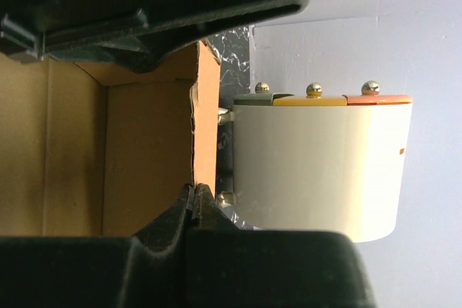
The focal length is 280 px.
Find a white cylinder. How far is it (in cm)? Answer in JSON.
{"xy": [319, 154], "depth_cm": 31.4}
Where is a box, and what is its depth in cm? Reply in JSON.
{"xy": [77, 141], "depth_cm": 17.5}
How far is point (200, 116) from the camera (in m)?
0.140
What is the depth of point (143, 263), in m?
0.040
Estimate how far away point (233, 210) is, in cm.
44.5
